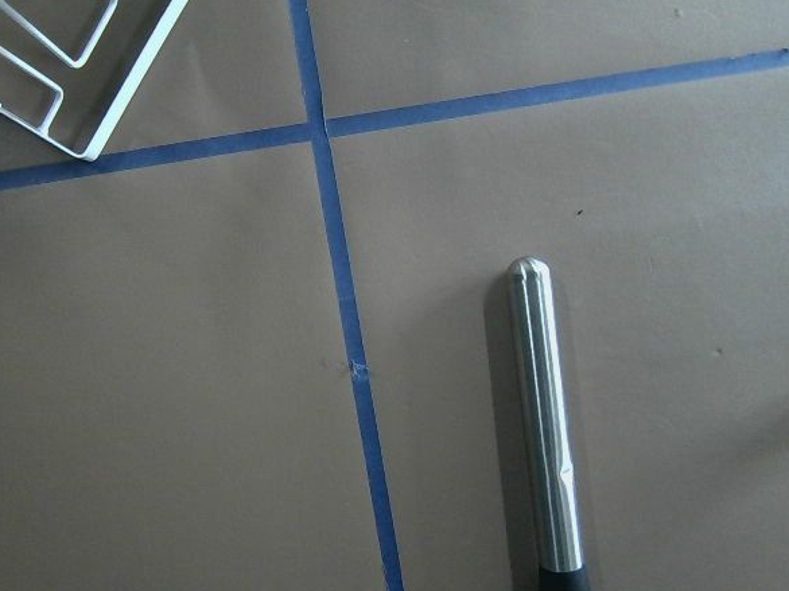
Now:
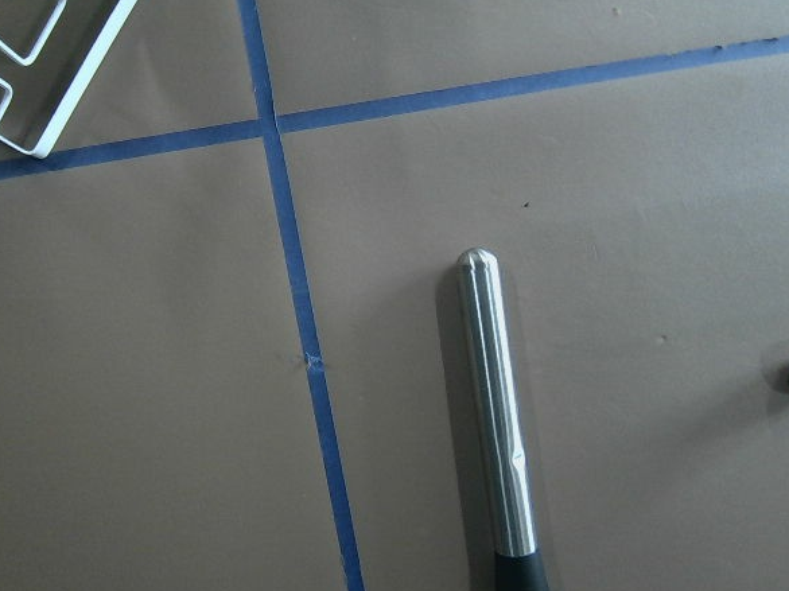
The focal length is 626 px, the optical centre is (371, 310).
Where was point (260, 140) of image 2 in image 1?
[308, 144]
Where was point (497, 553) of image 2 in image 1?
[542, 568]
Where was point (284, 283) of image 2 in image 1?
[331, 289]
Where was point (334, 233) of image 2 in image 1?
[382, 239]
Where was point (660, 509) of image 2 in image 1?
[710, 526]
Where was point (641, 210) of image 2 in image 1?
[699, 219]
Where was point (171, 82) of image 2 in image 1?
[221, 85]
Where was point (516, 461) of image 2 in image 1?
[564, 475]
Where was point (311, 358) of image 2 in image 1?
[356, 366]
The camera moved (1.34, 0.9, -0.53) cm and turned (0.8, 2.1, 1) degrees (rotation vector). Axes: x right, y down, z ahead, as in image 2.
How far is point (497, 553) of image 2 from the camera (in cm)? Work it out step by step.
Match in image 1: (542, 568)
Lens distortion: small
Without the rotation = (542, 568) rotated by (-0.8, -2.1, -1) degrees = (523, 573)
Parallax in x = 523 - 497 = 26 px
Pixels from centre = 523 - 371 = 152 px
Depth = (focal length * move right - pixels from centre * move ahead) / parallax = (626 * 1.34 - 152 * (-0.53)) / 26 = (838.84 - (-80.56)) / 26 = 919.4 / 26 = 35.4 cm
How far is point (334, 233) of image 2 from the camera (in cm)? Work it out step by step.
Match in image 1: (382, 239)
Lens distortion: small
Without the rotation = (382, 239) rotated by (-0.8, -2.1, -1) degrees = (358, 248)
Parallax in x = 358 - 334 = 24 px
Pixels from centre = 358 - 371 = -13 px
Depth = (focal length * move right - pixels from centre * move ahead) / parallax = (626 * 1.34 - (-13) * (-0.53)) / 24 = (838.84 - 6.89) / 24 = 831.95 / 24 = 34.7 cm
